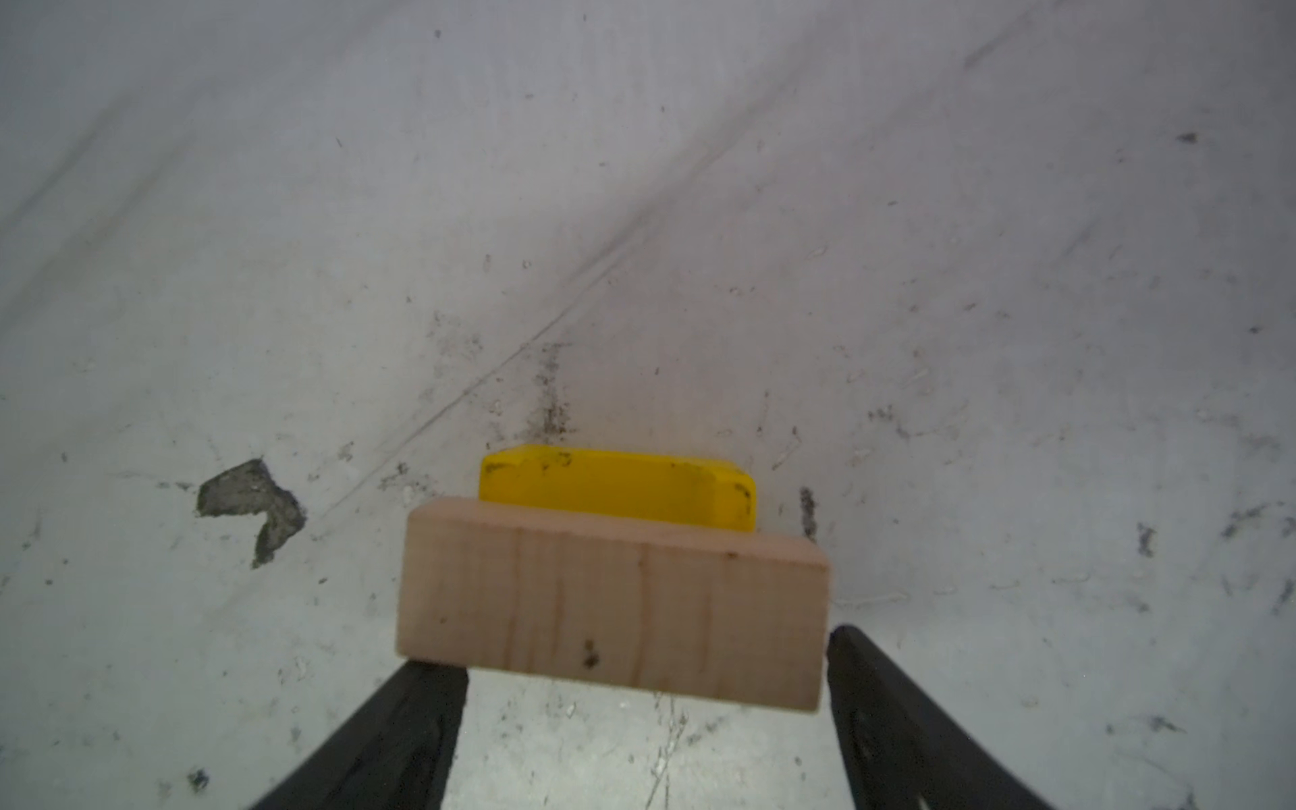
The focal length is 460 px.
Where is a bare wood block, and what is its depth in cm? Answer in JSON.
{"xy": [542, 592], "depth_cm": 7.7}
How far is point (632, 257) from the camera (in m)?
0.12
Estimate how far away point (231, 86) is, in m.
0.13
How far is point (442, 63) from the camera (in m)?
0.13
